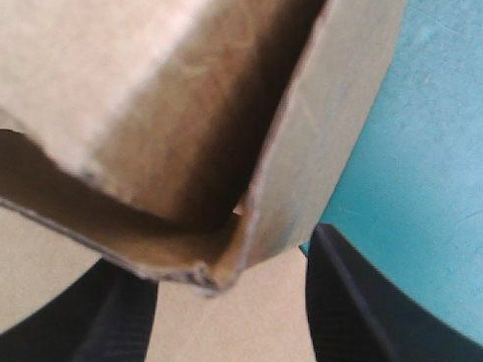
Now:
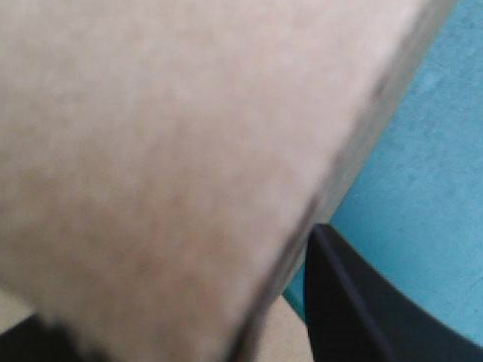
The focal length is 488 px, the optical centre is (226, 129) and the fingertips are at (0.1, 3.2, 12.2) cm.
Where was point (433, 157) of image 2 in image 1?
[424, 106]
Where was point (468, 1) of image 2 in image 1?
out of view
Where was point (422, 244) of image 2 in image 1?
[410, 186]
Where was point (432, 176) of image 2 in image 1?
[422, 123]
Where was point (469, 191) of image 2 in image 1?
[457, 137]
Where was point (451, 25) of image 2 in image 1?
out of view
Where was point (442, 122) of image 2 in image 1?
[435, 73]
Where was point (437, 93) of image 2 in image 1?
[431, 45]
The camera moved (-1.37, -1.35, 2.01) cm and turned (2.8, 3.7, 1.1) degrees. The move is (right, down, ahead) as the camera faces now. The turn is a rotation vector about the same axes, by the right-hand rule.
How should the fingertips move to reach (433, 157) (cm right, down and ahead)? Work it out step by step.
In image 1: (424, 106)
Lens distortion: small
Without the rotation = (424, 106) rotated by (-2.8, -3.7, -1.1) degrees = (388, 127)
Disparity in x = 388 − 433 = -45 px
Pixels from centre = 388 − 226 = 162 px
Depth = (focal length × move right − pixels from centre × move ahead) / disparity = (488 × (-1.37) − 162 × 2.01) / (-45) = (-668.56 − 325.62) / (-45) = -994.18 / (-45) = 22.1 cm
Right of the camera = (x − centre x) × depth / focal length = (433 − 226) × 22.1 / 488 = 9.4 cm
Down from the camera = (y − centre y) × depth / focal length = (157 − 129) × 22.1 / 488 = 1.3 cm
Offset = (right, down, depth) − fingertips = (9.4, 1.3, 22.1) − (0.1, 3.2, 12.2) = (9.3, -1.9, 9.9) cm
Between the fingers? no
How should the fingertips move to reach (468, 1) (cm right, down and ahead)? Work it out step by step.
In image 1: out of view, so can't triangulate
Estimated depth ≈ 22.6 cm
Right of the camera = (x − centre x) × depth / focal length = (468 − 226) × 22.6 / 488 = 11.2 cm
Down from the camera = (y − centre y) × depth / focal length = (1 − 129) × 22.6 / 488 = -5.9 cm
Offset = (right, down, depth) − fingertips = (11.2, -5.9, 22.6) − (0.1, 3.2, 12.2) = (11.1, -9.1, 10.4) cm
Between the fingers? no
